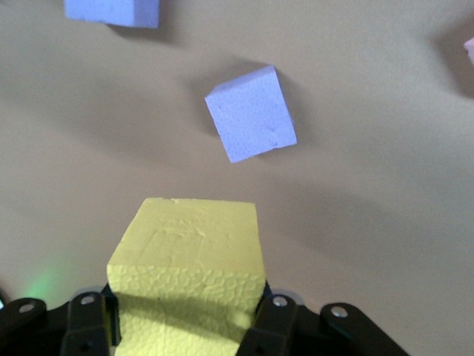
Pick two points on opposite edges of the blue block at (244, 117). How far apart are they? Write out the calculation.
True size ~ 5.8 cm
Opposite edges: (216, 127), (285, 104)
Apparent size = sqrt((285 - 216)**2 + (127 - 104)**2) = 73 px
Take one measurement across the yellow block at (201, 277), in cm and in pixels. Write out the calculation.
True size ~ 5.7 cm
Opposite edges: (108, 277), (265, 277)
Apparent size = 265 - 108 = 157 px
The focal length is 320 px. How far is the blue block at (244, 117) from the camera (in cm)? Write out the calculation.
Depth = focal length * true size / apparent size = 320 * 5.8 / 73 = 25.4 cm
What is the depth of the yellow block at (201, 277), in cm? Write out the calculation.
Depth = focal length * true size / apparent size = 320 * 5.7 / 157 = 11.6 cm
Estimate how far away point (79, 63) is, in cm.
32.8
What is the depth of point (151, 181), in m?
0.368
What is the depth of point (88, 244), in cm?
42.4
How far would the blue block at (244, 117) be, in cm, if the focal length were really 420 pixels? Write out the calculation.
Depth = focal length * true size / apparent size = 420 * 5.8 / 73 = 33.4 cm
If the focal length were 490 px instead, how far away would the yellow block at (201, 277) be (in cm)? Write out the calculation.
Depth = focal length * true size / apparent size = 490 * 5.7 / 157 = 17.8 cm
